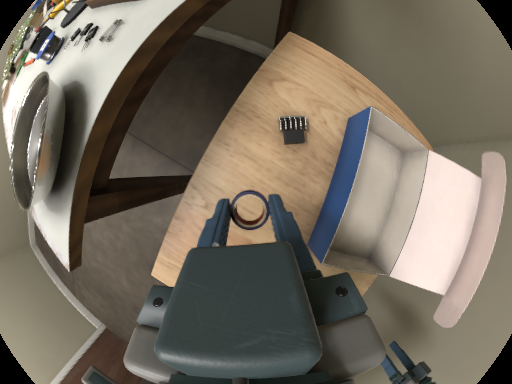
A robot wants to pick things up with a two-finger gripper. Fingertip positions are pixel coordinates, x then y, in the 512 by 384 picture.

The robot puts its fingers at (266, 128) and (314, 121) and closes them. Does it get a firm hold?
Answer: Yes

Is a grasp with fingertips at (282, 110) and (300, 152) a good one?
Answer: Yes

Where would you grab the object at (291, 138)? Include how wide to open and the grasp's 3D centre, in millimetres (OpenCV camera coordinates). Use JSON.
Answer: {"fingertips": [[271, 131], [311, 130]], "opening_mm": 63, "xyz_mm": [55, -92, 253]}

